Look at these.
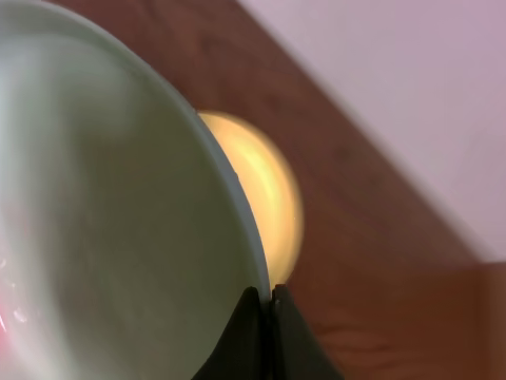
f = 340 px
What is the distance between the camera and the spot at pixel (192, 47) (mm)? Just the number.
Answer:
382
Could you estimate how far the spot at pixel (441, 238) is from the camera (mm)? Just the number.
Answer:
664
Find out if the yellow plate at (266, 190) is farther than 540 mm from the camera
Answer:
No
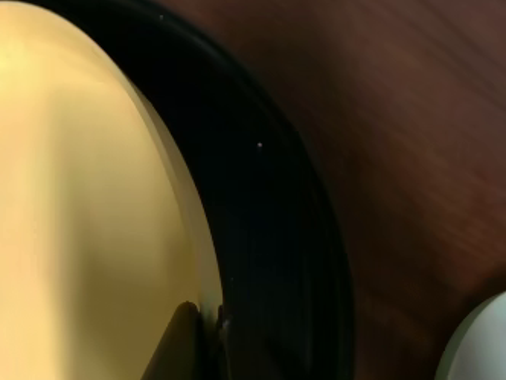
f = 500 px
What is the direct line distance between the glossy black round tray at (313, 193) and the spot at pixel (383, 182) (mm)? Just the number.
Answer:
62
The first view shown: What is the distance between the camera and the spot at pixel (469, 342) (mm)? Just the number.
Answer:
634
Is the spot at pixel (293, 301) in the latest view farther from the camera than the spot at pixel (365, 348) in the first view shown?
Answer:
No
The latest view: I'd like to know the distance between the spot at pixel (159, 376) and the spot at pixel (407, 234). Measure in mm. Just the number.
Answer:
298
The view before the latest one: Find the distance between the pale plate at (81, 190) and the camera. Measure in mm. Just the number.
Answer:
115
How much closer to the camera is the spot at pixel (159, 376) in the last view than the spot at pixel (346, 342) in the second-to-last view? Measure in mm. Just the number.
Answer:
360
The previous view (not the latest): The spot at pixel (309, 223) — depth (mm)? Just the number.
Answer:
435
